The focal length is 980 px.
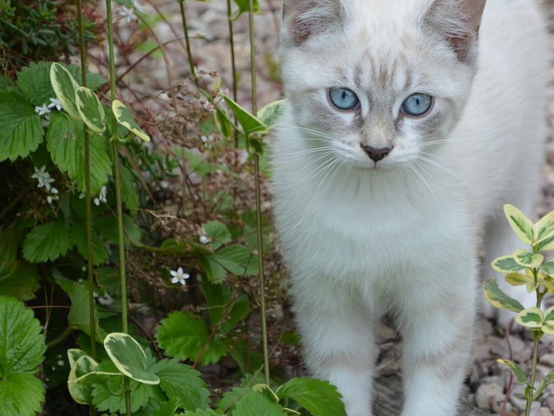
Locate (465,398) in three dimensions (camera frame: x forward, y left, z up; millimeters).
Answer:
(3283, -630, -635)

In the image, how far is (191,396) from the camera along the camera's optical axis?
8.89 ft

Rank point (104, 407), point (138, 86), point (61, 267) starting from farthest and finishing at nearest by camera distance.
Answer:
point (138, 86) > point (61, 267) > point (104, 407)

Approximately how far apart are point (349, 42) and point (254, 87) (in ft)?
0.98

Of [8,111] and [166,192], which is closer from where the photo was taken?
[8,111]

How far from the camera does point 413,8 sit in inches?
109

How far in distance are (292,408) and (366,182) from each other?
713mm

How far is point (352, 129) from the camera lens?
2.61 m

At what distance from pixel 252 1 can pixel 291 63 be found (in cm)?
20

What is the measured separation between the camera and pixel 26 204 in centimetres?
294

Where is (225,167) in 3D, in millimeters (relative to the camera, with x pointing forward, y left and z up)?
(3697, 192, 154)

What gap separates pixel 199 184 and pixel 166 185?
0.16 m

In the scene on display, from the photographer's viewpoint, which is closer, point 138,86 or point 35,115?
point 35,115

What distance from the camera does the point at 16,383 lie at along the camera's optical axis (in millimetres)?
2521

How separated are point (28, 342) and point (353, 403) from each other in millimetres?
995

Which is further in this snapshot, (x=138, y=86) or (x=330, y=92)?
(x=138, y=86)

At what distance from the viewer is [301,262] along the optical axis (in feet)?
9.49

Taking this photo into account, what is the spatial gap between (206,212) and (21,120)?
0.91 m

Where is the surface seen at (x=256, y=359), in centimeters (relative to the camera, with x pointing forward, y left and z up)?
(318, 6, -48)

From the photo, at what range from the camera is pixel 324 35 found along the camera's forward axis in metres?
2.75

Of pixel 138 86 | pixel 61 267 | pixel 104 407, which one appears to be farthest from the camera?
pixel 138 86

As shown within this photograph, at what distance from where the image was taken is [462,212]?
2.88 meters

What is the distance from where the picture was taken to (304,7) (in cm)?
274
